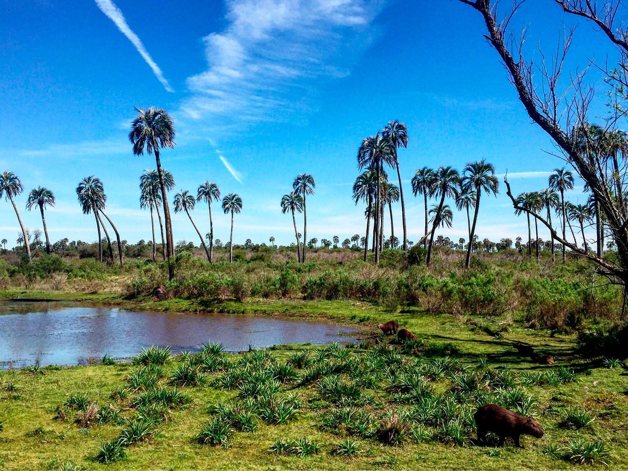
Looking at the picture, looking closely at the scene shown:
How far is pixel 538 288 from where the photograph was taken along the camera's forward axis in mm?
19552

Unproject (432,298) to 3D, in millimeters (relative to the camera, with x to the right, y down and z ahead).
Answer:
(6150, 3266, 20158)

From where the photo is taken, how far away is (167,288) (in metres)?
29.0

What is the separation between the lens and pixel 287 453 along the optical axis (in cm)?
577

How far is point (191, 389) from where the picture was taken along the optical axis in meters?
8.63

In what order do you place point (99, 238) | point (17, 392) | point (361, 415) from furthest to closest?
point (99, 238)
point (17, 392)
point (361, 415)

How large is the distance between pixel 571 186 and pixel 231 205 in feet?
173

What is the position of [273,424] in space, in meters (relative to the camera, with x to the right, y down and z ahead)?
(-0.72, 3.33, 6.87)

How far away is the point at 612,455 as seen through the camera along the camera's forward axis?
17.8 feet

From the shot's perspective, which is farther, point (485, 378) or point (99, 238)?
point (99, 238)

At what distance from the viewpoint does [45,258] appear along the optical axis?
4386 centimetres

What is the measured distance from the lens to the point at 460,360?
10860mm

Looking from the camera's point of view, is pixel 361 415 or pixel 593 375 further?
pixel 593 375

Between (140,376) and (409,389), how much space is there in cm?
605

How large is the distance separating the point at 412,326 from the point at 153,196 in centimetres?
5173

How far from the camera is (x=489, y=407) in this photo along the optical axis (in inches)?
234

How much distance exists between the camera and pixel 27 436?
641 cm

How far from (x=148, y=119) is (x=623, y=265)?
3506 cm

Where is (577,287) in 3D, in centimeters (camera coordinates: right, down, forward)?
(1271, 252, 1882)

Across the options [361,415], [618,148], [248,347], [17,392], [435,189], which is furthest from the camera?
[435,189]

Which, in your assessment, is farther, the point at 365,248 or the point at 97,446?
the point at 365,248

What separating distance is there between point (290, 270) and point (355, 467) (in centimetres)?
2650

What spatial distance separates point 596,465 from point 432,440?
2114 mm
